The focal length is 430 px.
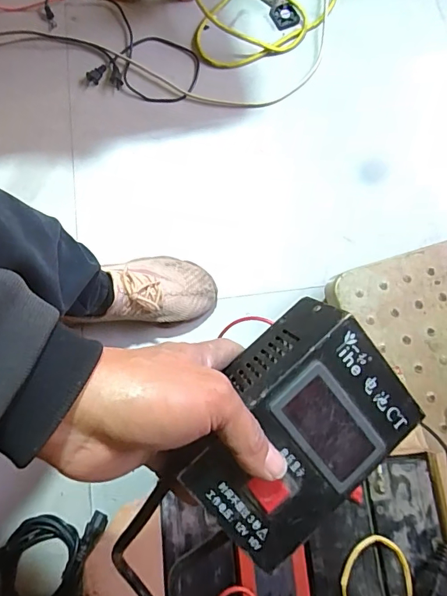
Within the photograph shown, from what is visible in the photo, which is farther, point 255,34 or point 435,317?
point 255,34

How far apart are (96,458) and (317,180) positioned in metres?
0.707

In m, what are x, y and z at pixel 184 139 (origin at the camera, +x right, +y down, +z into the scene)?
(-0.077, -0.310, 0.787)

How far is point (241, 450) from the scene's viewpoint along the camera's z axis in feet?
0.817

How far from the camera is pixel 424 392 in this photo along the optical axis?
65.5 cm

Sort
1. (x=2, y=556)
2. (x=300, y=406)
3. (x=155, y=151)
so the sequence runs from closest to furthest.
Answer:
(x=300, y=406), (x=2, y=556), (x=155, y=151)

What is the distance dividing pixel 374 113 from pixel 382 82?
7.3cm

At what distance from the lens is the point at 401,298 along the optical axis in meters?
0.675

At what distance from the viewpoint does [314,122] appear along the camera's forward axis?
31.93 inches

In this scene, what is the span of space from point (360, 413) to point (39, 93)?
2.579ft

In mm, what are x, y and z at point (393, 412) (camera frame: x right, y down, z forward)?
(109, 71, 302)

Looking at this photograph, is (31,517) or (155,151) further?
(155,151)

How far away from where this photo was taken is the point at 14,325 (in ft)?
0.640

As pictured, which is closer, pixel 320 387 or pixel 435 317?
pixel 320 387

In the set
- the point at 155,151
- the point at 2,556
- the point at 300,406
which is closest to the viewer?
the point at 300,406

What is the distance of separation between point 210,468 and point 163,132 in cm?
67.5

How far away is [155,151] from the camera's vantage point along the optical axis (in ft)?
2.592

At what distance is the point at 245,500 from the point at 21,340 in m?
0.168

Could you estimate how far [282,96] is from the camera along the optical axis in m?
0.806

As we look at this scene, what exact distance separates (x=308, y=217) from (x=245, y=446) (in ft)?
2.041

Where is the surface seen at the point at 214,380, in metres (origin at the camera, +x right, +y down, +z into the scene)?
(-0.006, 0.042, 0.237)

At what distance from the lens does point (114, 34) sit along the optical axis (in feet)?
2.570

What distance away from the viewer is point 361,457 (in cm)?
29.6
